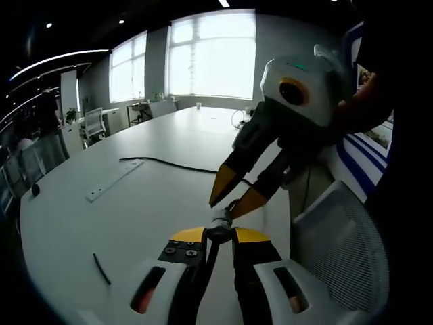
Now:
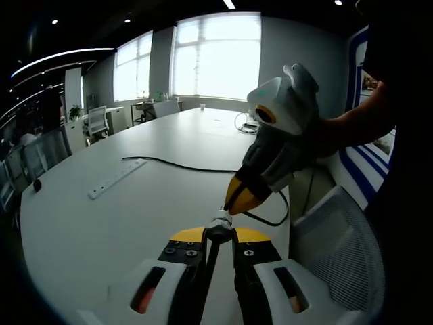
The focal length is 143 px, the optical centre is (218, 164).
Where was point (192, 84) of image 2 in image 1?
[188, 84]
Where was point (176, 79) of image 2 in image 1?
[171, 79]
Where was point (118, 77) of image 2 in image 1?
[113, 78]
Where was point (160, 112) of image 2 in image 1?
[156, 112]
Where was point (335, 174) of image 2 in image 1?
[334, 169]
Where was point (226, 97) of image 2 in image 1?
[223, 95]
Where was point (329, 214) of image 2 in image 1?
[330, 209]
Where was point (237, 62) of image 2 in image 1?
[233, 60]
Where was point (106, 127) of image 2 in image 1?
[103, 129]
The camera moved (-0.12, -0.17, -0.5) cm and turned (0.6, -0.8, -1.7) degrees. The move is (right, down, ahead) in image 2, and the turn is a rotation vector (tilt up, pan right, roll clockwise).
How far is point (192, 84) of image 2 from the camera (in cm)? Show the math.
Same point in image 1: (188, 84)
Lens distortion: too large to triangulate
Depth ≈ 240.0 cm
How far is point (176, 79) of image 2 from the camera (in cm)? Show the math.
Same point in image 1: (171, 79)
Lens distortion: too large to triangulate
Depth ≈ 244.6 cm
